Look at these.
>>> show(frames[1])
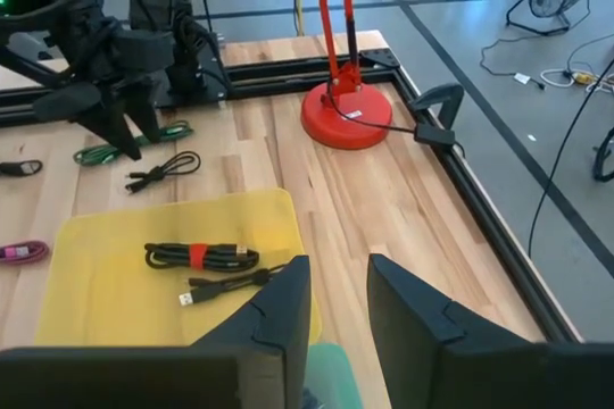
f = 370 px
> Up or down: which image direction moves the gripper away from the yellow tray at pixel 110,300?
up
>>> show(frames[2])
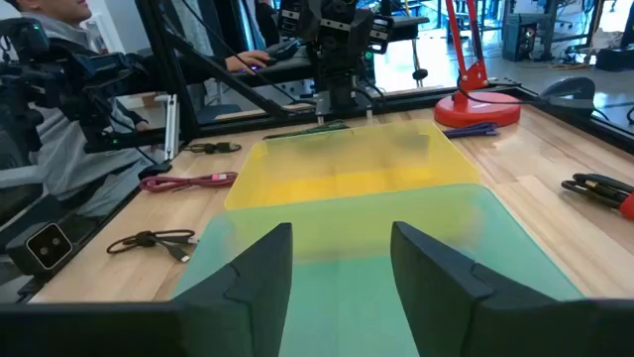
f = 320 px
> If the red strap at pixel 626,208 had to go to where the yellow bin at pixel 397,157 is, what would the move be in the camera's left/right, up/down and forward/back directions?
18.2 cm left; 6.1 cm up; 15.6 cm forward
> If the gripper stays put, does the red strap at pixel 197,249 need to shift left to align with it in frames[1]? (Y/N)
N
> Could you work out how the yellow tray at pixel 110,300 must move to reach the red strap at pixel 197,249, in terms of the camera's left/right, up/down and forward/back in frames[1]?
9.5 cm right; 5.7 cm up; 1.1 cm forward
